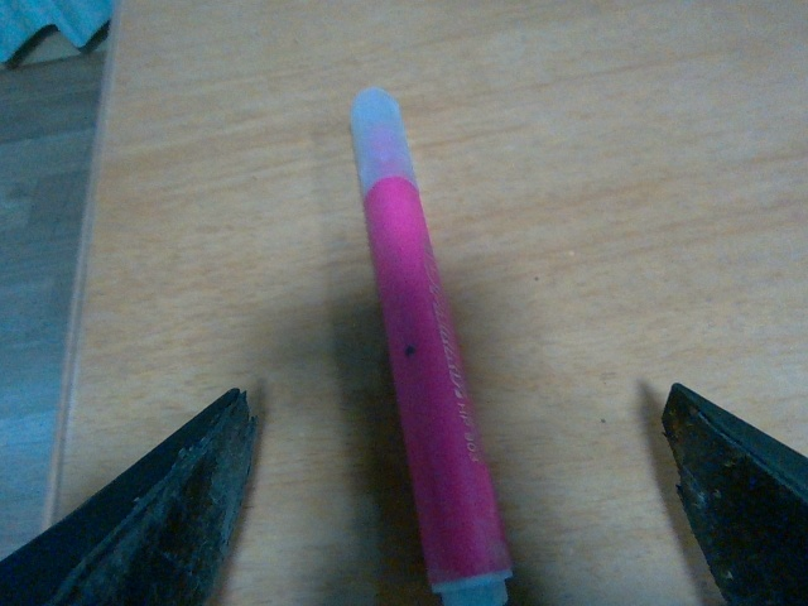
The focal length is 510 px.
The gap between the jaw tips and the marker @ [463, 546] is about 2.7 centimeters.
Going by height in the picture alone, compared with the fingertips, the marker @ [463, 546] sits lower.
